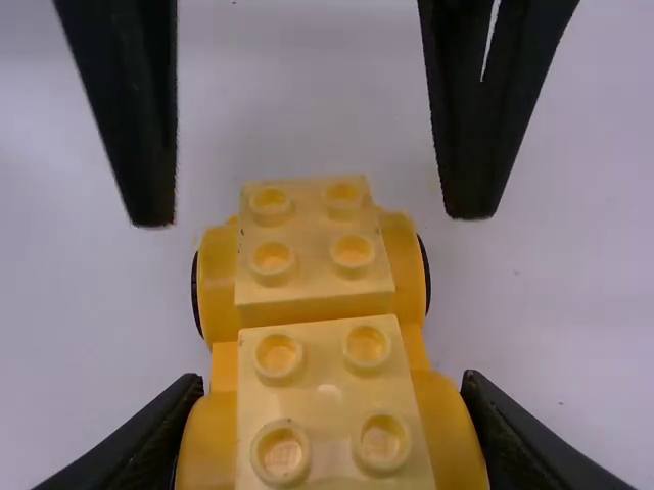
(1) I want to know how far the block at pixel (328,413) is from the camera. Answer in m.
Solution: That's 0.068 m.
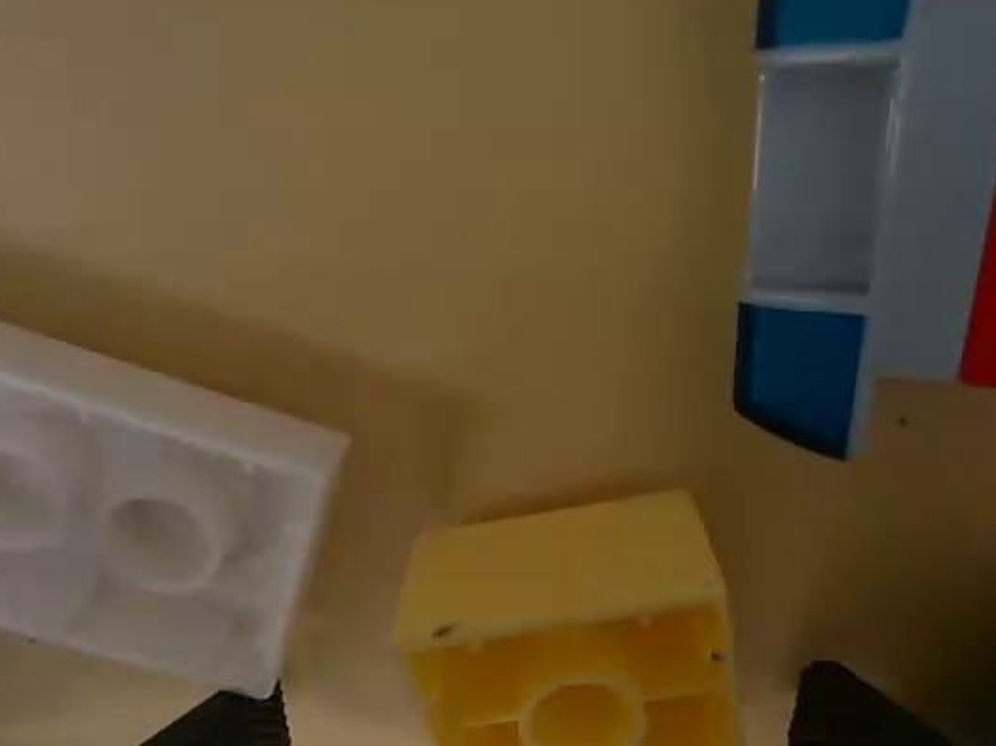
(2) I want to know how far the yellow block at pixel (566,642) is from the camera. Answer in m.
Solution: That's 0.074 m.
